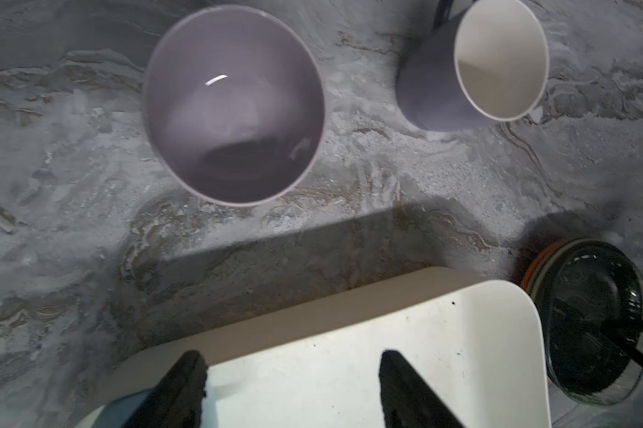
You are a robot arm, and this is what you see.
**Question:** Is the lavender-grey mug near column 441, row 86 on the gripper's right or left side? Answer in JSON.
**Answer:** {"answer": "right"}

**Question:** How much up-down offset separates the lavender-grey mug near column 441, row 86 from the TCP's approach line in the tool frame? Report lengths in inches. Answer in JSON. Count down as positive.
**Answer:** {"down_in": -2.0}

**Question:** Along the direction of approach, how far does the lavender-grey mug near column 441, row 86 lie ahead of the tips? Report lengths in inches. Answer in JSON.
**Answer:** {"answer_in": 7.4}

